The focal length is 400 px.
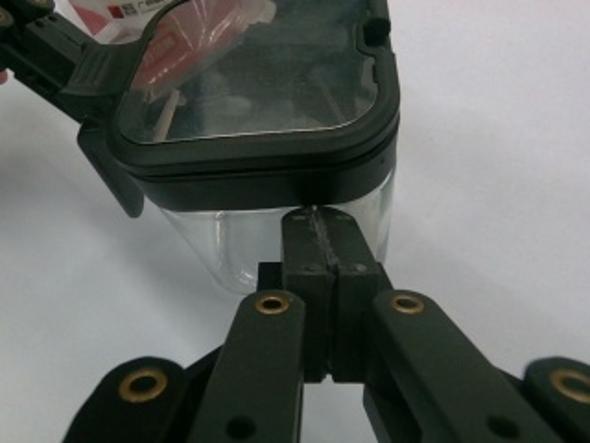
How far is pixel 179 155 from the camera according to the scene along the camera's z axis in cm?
10.0

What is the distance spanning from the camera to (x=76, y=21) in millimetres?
273

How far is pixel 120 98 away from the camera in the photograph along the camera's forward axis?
0.110 metres

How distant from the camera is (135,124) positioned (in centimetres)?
10.6

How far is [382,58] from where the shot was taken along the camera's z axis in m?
0.106

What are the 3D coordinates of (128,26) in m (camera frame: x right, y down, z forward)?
(-0.113, -0.132, 0.267)

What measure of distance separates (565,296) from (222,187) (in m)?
0.129

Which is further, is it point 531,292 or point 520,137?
point 520,137

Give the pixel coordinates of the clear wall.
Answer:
(216, 244)

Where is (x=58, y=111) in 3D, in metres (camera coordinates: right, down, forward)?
(-0.153, -0.071, 0.253)

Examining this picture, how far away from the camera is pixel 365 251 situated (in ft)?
0.264

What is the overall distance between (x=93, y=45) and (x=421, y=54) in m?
0.170

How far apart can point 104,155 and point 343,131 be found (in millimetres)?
99

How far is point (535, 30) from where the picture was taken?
0.222 meters

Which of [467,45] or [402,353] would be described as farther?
[467,45]

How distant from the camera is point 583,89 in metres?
0.195

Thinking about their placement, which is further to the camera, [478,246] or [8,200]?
[8,200]
